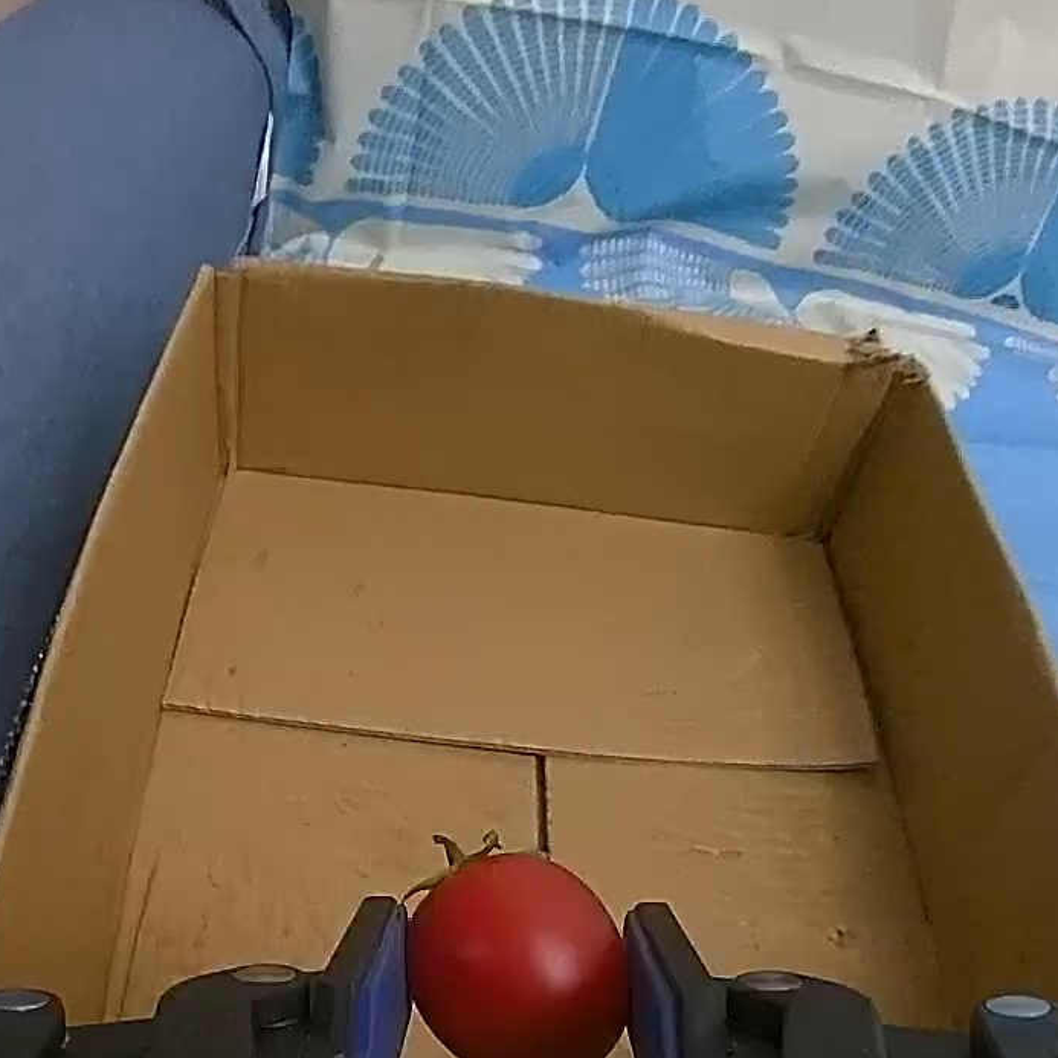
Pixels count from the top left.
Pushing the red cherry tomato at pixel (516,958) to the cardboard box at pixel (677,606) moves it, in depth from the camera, farther
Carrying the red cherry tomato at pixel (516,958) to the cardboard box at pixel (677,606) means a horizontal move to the right in the frame.
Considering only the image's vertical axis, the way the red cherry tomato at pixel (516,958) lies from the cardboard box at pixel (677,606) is down.
